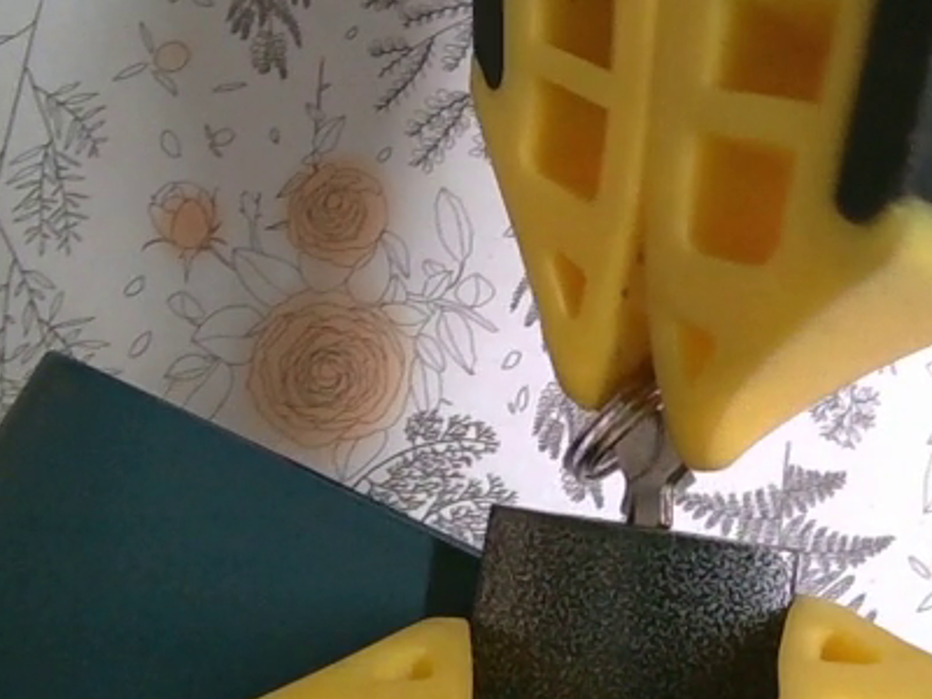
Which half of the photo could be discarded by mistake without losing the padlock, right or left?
Left.
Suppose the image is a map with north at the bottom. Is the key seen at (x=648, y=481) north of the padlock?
No.
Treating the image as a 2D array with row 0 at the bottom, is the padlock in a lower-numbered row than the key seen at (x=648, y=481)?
Yes.
